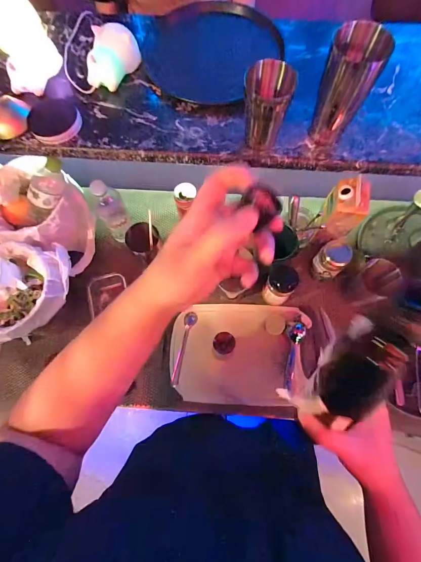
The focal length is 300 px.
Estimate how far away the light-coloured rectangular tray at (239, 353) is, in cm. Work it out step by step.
Edge pixels: (172, 327), (310, 327)
Physical size ≈ 33.6 cm
Apparent size = 310 - 172 = 138 px
Distance = focal length * physical size / apparent size = 300 * 33.6 / 138 = 73.0 cm
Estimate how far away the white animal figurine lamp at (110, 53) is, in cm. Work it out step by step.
Edge pixels: (113, 22), (113, 92)
Physical size ≈ 15.2 cm
Apparent size = 92 - 22 = 70 px
Distance = focal length * physical size / apparent size = 300 * 15.2 / 70 = 65.1 cm
